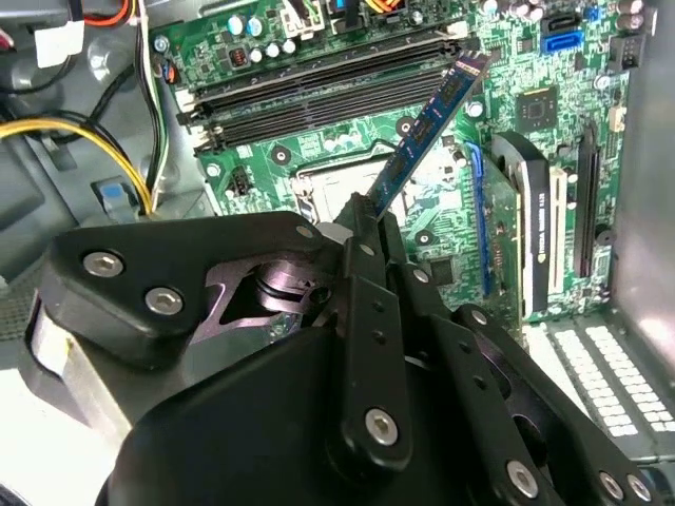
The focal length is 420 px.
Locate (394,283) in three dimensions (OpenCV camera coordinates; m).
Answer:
(0.018, 0.010, 0.128)

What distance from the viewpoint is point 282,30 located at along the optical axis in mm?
210

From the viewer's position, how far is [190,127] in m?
0.237

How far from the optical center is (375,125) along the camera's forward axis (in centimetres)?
23.9

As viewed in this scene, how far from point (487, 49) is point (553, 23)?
3.1 centimetres

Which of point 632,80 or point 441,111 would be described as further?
point 632,80

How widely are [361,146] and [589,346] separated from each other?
0.672 ft

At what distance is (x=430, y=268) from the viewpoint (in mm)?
287

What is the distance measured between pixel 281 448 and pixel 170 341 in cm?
2.5

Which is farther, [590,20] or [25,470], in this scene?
[590,20]

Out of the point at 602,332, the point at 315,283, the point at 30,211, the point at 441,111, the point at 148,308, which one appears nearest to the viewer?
the point at 148,308

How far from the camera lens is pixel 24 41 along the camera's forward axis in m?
0.226

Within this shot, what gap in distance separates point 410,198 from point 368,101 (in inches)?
2.54

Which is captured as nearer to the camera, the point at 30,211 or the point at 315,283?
the point at 315,283

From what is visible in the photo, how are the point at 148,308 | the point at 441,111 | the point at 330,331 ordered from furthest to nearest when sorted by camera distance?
the point at 441,111 → the point at 330,331 → the point at 148,308

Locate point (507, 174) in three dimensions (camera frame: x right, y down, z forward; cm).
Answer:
(8.4, -3.7, 20.4)

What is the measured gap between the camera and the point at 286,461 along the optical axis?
61 millimetres

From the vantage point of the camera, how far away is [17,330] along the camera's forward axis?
0.570ft

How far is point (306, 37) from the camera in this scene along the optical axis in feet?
0.649

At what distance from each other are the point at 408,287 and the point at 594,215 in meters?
0.192

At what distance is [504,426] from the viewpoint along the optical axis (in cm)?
7.8

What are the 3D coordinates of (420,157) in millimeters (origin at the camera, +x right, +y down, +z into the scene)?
(31, -34, 155)

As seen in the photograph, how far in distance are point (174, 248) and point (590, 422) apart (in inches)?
4.01
